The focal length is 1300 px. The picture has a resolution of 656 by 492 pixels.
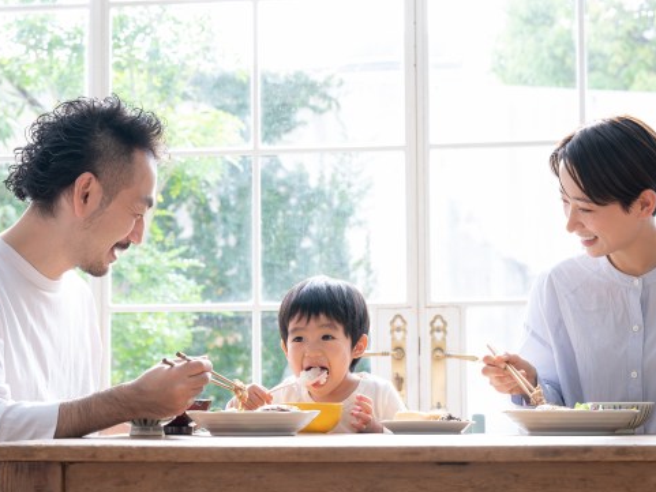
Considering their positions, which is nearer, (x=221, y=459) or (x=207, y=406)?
(x=221, y=459)

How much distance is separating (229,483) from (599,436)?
558 millimetres

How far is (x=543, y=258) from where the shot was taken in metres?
3.83

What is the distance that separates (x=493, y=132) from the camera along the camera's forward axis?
12.8 feet

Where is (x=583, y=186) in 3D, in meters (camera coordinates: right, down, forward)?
(0.50, -0.12, 2.57)

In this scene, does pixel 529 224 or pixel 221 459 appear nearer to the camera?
pixel 221 459

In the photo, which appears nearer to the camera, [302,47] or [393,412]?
[393,412]

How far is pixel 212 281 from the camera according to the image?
397 cm

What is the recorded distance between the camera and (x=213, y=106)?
4.02 meters

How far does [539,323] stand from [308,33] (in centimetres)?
161

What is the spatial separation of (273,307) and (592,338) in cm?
146

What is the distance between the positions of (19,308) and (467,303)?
1739 millimetres

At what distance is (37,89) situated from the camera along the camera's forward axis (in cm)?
413

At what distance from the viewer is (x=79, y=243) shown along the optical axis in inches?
98.4

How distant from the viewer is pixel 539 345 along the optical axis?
2.70 metres

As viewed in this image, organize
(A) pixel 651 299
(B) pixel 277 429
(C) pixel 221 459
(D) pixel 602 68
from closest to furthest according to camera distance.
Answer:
(C) pixel 221 459 < (B) pixel 277 429 < (A) pixel 651 299 < (D) pixel 602 68

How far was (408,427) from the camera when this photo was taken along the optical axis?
7.21 ft

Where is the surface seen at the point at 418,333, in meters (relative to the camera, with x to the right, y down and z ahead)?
(0.26, 0.26, 3.81)

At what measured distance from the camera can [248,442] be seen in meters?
1.74

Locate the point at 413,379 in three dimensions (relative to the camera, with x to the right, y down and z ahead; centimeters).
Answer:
(25, 39, 377)

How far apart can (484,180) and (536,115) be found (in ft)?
0.81

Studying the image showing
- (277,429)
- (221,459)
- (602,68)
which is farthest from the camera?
(602,68)

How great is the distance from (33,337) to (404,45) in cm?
186
